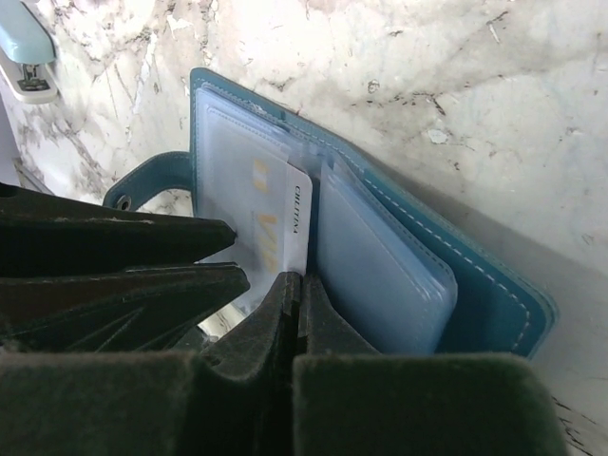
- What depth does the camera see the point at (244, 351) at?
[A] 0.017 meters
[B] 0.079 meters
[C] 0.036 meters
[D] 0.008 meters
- [B]
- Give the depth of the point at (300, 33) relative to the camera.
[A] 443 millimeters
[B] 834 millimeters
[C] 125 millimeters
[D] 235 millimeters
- [C]
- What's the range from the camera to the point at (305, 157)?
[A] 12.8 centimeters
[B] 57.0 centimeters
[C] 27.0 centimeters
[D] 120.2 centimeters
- [A]
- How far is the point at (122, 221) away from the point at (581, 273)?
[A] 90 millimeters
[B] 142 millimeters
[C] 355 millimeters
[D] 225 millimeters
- [B]
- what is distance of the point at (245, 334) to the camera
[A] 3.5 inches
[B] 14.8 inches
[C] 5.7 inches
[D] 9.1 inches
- [A]
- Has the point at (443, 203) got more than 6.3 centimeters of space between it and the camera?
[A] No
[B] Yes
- [B]
